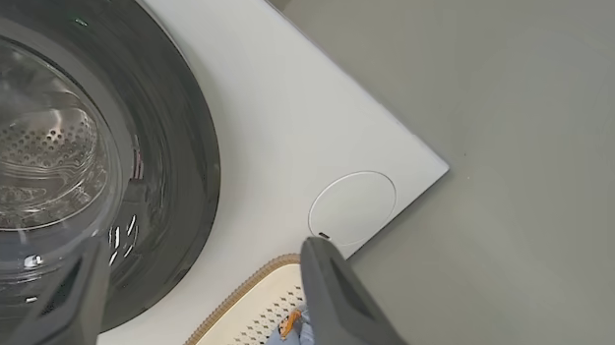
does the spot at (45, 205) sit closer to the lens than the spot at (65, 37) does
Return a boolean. False
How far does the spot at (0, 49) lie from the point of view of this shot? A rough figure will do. I'd say 38 centimetres.
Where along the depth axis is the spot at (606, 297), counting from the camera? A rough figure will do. 45 centimetres from the camera.
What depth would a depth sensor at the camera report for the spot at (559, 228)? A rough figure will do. It's 50 centimetres away.
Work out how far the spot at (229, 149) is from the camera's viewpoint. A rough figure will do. It's 49 centimetres away.
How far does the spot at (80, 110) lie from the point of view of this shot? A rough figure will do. 45 centimetres from the camera.
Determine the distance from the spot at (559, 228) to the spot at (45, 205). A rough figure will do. Just about 51 centimetres.
